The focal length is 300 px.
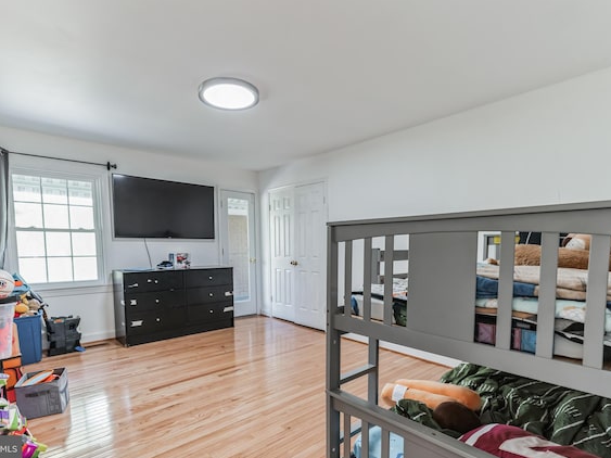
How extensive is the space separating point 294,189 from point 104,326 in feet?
9.85

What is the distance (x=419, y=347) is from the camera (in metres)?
1.01

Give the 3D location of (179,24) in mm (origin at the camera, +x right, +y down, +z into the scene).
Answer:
(-663, -1073, 1560)

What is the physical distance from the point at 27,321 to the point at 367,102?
370 centimetres

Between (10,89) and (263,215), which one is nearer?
(10,89)

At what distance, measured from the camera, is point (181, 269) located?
149 inches

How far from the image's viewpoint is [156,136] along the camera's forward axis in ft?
10.7

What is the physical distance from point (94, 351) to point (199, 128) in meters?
2.67

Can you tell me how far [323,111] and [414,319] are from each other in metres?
2.17

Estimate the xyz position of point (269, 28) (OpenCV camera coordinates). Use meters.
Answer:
(-0.20, -1.08, 1.62)

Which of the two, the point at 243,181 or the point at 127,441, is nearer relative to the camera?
the point at 127,441

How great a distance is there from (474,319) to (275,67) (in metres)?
1.86

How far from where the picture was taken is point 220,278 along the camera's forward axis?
13.7ft

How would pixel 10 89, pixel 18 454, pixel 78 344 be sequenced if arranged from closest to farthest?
1. pixel 18 454
2. pixel 10 89
3. pixel 78 344

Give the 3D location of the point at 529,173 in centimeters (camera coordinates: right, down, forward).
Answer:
(176, -44, 246)

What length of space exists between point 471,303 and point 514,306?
0.11m

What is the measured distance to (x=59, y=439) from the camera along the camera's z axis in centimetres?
177

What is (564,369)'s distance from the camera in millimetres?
746

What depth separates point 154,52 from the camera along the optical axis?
5.87ft

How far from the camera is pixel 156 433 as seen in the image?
1846 mm

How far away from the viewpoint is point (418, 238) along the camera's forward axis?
101 centimetres

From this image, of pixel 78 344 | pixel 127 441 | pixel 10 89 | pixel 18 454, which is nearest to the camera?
pixel 18 454

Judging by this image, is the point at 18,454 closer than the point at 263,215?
Yes
